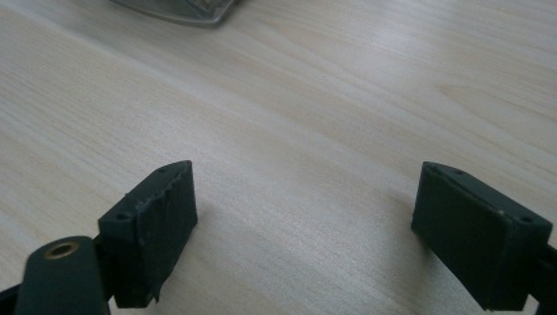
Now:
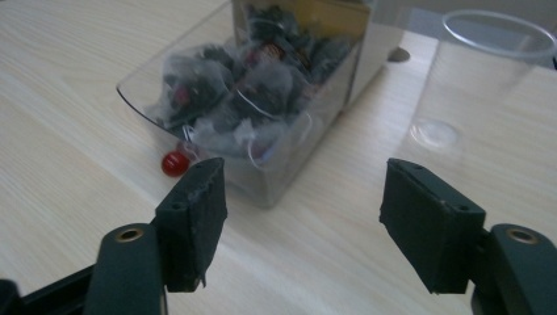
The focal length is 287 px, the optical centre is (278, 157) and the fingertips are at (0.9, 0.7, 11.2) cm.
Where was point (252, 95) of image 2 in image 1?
out of view
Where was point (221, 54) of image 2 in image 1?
out of view
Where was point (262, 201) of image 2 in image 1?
[204, 18]
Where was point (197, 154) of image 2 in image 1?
out of view
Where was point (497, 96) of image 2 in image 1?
out of view
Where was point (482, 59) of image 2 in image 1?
out of view
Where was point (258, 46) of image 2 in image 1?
out of view
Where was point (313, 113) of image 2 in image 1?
out of view
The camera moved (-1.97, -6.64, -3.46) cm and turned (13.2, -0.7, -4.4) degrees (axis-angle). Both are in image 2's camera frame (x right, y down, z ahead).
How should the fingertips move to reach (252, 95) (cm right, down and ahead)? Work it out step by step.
Same point in image 1: out of view, so can't triangulate
Depth ≈ 19.0 cm
Right of the camera = (x - centre x) × depth / focal length = (252 - 278) × 19.0 / 287 = -1.7 cm
Down from the camera = (y - centre y) × depth / focal length = (95 - 157) × 19.0 / 287 = -4.1 cm
From the fingertips = (right, down, depth) - fingertips = (-1.7, -4.1, 19.0) - (0.9, 0.7, 11.2) = (-2.6, -4.8, 7.8) cm
Would closing now pinch that exact spot? no
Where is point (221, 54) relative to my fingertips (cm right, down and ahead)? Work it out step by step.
Same point in image 1: out of view, so can't triangulate
Depth ≈ 22.4 cm
Right of the camera = (x - centre x) × depth / focal length = (221 - 278) × 22.4 / 287 = -4.4 cm
Down from the camera = (y - centre y) × depth / focal length = (54 - 157) × 22.4 / 287 = -8.0 cm
From the fingertips = (right, down, depth) - fingertips = (-4.4, -8.0, 22.4) - (0.9, 0.7, 11.2) = (-5.3, -8.7, 11.2) cm
Would closing now pinch that exact spot? no
